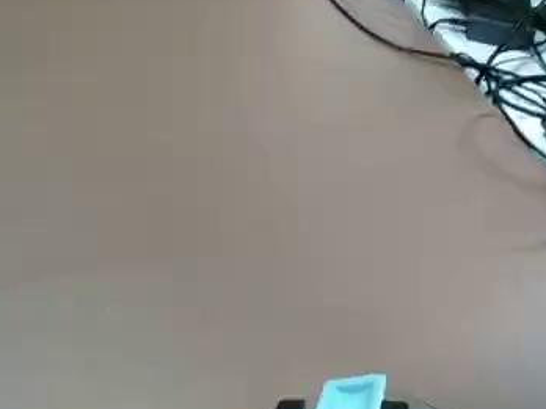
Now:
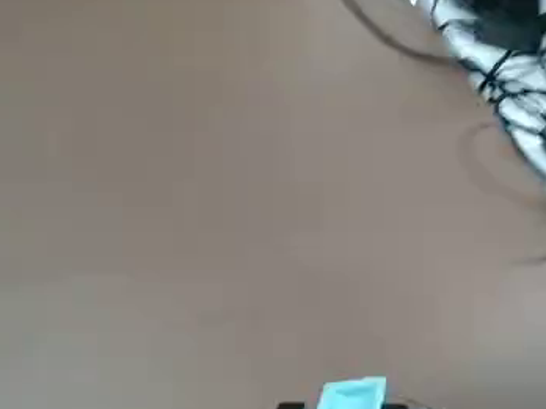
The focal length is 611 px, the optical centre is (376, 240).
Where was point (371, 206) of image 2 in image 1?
[373, 198]
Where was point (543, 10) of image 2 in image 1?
[533, 4]
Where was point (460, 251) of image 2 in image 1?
[470, 239]
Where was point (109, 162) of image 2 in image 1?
[95, 166]
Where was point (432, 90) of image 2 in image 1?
[427, 84]
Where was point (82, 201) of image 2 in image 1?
[68, 205]
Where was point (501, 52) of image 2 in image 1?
[493, 47]
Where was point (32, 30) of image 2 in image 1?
[13, 43]
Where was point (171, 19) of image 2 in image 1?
[157, 28]
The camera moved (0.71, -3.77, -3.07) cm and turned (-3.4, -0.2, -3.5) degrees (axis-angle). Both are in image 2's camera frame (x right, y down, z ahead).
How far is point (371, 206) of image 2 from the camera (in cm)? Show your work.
Match in image 1: (373, 198)
Lens distortion: small
Corrected for the turn = (373, 198) rotated by (3.4, 0.2, 3.5) degrees = (379, 161)
Parallax in y = 161 − 206 = -45 px
Pixels from centre = 161 − 240 = -79 px
Depth = (focal length × move down − pixels from centre × move ahead) ÷ parallax = (611 × (-3.77) − (-79) × (-3.07)) ÷ (-45) = (-2303.47 − 242.53) ÷ (-45) = -2546 ÷ (-45) = 56.6 cm
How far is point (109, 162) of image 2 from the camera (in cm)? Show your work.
Match in image 1: (95, 166)
Lens distortion: small
Corrected for the turn = (95, 166) rotated by (3.4, 0.2, 3.5) degrees = (101, 112)
Parallax in y = 112 − 162 = -50 px
Pixels from centre = 112 − 240 = -128 px
Depth = (focal length × move down − pixels from centre × move ahead) ÷ parallax = (611 × (-3.77) − (-128) × (-3.07)) ÷ (-50) = (-2303.47 − 392.96) ÷ (-50) = -2696.43 ÷ (-50) = 53.9 cm
